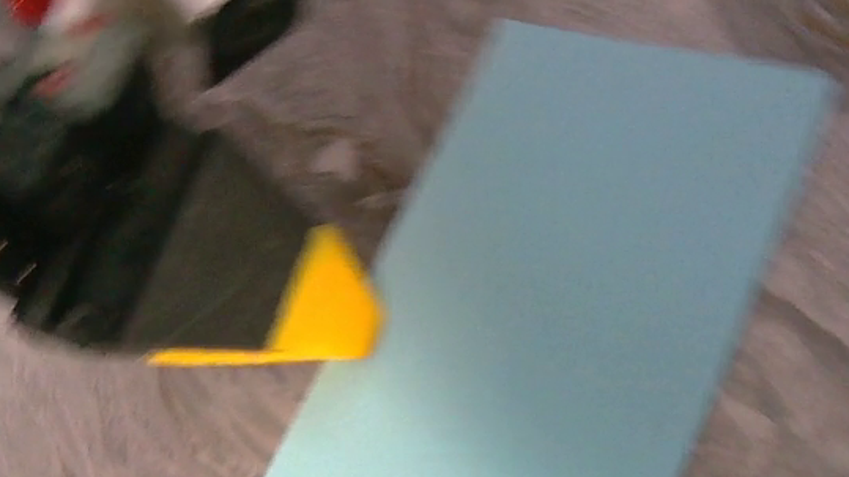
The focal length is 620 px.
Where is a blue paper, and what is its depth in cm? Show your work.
Location: (574, 260)
Edges: (376, 268), (698, 426)
Size in pixels = √((698 − 376)² + (426 − 268)²) = 359 px
Real size ≈ 10.6 cm
Distance = focal length × real size ÷ size in pixels = 620 × 10.6 ÷ 359 = 18.3 cm
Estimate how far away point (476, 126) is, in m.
0.213
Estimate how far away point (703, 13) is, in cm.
19.1
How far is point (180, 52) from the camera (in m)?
0.168
